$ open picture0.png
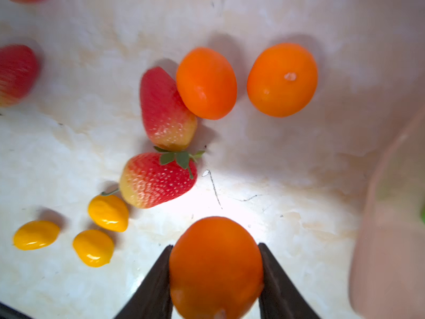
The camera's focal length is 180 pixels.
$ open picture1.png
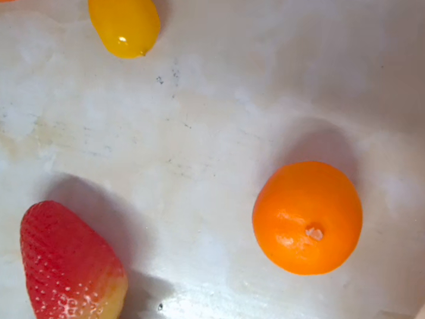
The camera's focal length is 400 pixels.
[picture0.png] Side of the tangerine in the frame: right.
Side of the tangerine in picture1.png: right.
